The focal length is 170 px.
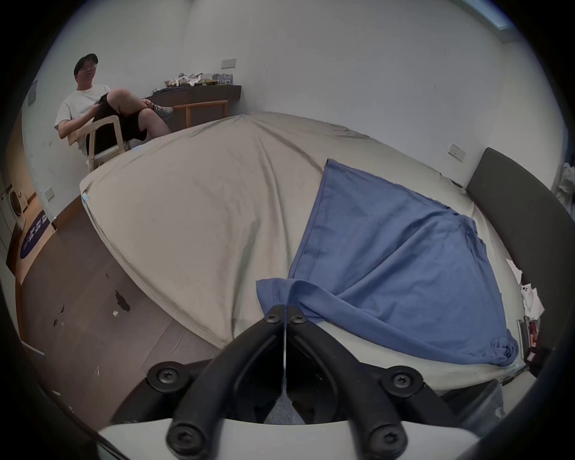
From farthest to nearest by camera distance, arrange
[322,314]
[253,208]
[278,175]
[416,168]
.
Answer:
[416,168] → [278,175] → [253,208] → [322,314]

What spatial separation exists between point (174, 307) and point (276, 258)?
140mm

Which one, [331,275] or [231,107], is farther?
[231,107]

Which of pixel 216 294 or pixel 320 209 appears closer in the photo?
pixel 216 294

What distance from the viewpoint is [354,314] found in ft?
0.508

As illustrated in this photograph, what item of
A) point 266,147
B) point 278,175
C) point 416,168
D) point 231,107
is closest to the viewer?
point 278,175

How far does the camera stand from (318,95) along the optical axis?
1.077m

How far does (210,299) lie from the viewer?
0.166 m

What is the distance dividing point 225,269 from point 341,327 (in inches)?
5.93

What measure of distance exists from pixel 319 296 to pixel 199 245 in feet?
0.558

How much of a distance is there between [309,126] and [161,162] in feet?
2.845

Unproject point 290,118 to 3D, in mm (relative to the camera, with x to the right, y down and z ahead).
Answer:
(21, -826, 1079)

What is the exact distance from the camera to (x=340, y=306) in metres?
0.159

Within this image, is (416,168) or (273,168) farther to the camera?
(416,168)

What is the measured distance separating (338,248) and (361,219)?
3.84 inches

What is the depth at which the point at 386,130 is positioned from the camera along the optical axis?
1.055 meters

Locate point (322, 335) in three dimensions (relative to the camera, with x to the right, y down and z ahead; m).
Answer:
(0.016, 0.049, 0.069)

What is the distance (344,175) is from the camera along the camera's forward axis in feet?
1.433

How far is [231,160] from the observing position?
1.370 ft

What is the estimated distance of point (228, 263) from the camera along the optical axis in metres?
0.203

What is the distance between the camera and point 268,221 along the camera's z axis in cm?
26.7

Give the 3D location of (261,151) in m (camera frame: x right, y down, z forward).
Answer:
(-0.078, -0.240, 0.479)

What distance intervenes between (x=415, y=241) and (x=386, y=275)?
0.115 meters
